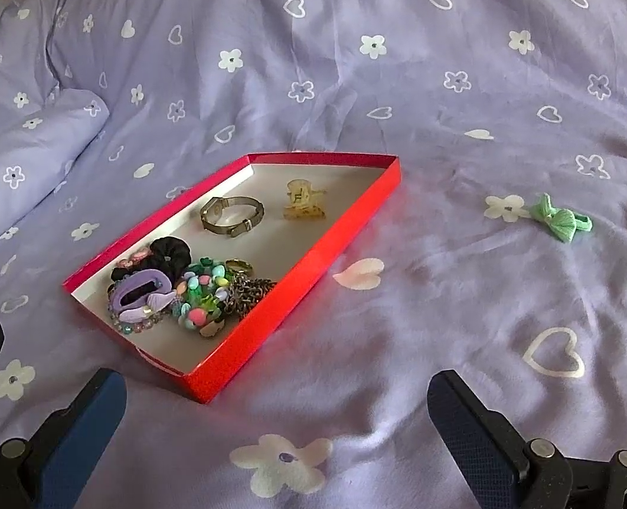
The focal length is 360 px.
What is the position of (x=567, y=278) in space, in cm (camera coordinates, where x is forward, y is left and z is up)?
(20.1, -17.2, -1.4)

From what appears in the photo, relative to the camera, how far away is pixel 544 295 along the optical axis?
19.6 centimetres

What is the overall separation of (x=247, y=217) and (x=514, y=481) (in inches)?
13.33

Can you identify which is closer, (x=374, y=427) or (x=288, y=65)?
(x=374, y=427)

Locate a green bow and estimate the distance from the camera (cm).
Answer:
(560, 217), 22.7 cm

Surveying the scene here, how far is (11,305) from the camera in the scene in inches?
11.84

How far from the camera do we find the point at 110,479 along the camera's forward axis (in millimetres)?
120

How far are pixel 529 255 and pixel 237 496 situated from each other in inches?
9.19

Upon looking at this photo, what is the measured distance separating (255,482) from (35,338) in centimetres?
26.4

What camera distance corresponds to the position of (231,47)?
54.0cm

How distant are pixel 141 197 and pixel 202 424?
385 mm

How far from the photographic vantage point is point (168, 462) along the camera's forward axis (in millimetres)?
129

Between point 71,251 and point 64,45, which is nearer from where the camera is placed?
point 71,251

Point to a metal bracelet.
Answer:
(232,214)

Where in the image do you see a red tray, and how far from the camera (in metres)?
[314, 248], 0.245 metres

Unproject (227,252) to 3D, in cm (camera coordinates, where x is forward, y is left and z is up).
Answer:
(31.8, 7.7, 0.2)

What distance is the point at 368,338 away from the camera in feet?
0.648

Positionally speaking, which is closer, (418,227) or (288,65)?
(418,227)

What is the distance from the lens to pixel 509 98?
438 millimetres

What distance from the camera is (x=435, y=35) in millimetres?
478

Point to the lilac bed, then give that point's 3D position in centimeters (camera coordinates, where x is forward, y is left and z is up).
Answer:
(385,68), at (50.7, -11.7, 28.8)
